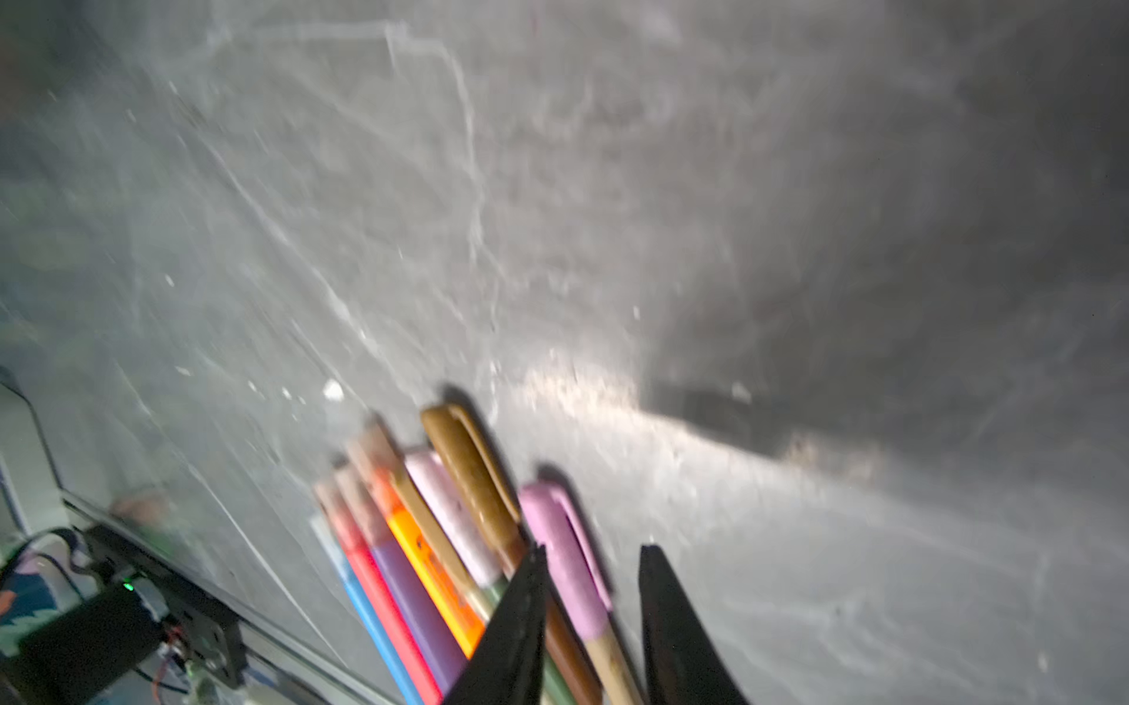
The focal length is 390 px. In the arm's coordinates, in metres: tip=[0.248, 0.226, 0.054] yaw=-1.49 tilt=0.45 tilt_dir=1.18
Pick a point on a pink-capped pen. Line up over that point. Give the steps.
Pink-capped pen: at (565, 550)
Where the gripper would land: (637, 465)
Error right in the image ≈ -0.024 m
Error up in the image ≈ -0.035 m
Image right, in the arm's axes = (cos(yaw), sin(yaw)) = (cos(-1.49), sin(-1.49)) = (0.081, -0.997)
Image up, in the arm's axes = (-sin(yaw), cos(yaw)) = (0.997, 0.081)
Move = error right * image right + error up * image up = -0.024 * (0.081, -0.997) + (-0.035) * (0.997, 0.081) = (-0.037, 0.021) m
Target = tip + move = (0.248, 0.226) + (-0.037, 0.021) = (0.211, 0.247) m
Length of the move = sqrt((-0.037)^2 + 0.021^2) = 0.043 m
Lined up before moving (within 0.02 m)? 0.043 >= 0.02, so no
